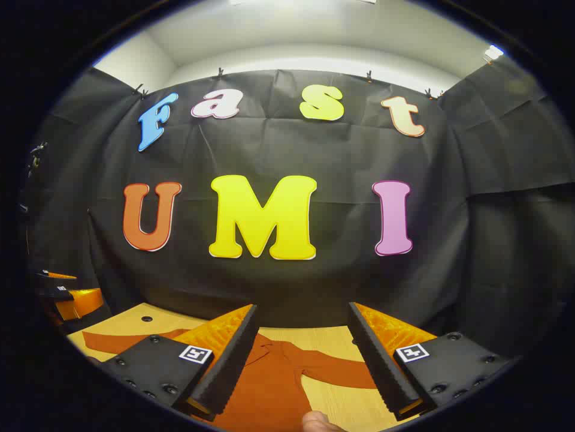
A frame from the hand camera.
### How far does the camera sit from the spot at pixel [195, 338]? A rough figure will do.
about 8 cm

### Estimate the camera's range to the spot at pixel [392, 219]. A rough figure will do.
about 37 cm

### How far is the spot at pixel [191, 341] from where the picture was taken? A rough figure will do.
about 7 cm

### The spot at pixel [391, 227] is how far from the camera? A rough figure will do.
about 37 cm

### how far is it the spot at pixel [191, 341] to the spot at pixel [391, 227]
A rough figure will do.
about 41 cm

